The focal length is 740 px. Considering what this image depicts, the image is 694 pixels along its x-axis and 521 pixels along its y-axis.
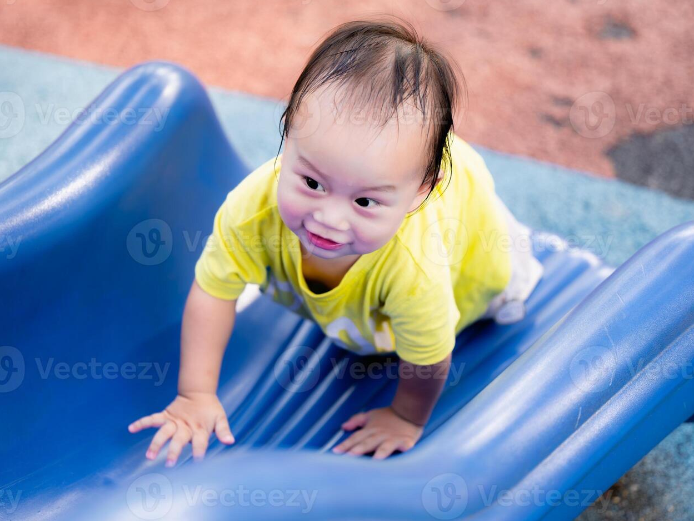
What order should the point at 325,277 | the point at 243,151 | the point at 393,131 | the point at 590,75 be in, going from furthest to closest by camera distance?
1. the point at 590,75
2. the point at 243,151
3. the point at 325,277
4. the point at 393,131

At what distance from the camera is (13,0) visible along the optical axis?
79.9 inches

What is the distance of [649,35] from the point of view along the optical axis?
2.02m

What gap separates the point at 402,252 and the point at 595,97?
1302mm

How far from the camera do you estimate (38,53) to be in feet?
5.97

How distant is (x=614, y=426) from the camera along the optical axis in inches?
26.8

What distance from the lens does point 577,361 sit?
0.69 metres

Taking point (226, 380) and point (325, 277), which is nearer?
point (325, 277)

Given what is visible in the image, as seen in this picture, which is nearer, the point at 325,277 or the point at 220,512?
the point at 220,512

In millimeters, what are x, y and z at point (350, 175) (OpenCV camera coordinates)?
(3, -68, 585)

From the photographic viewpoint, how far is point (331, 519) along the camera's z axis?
24.7 inches

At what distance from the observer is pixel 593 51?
195cm

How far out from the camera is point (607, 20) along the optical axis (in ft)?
6.76

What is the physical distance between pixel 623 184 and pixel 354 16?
2.92 feet

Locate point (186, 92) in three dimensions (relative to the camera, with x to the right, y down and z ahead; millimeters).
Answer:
(-208, -219, 953)

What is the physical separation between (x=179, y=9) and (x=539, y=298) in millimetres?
1479

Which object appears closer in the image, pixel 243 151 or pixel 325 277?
pixel 325 277

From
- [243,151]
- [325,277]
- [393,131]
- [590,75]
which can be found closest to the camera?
[393,131]

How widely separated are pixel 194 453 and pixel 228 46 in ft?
4.66

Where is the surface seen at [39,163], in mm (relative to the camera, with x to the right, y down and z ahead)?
(-357, -112, 847)

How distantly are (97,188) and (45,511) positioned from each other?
14.1 inches

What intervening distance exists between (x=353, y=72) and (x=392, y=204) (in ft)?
0.37

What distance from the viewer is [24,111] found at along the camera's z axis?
1.59 meters
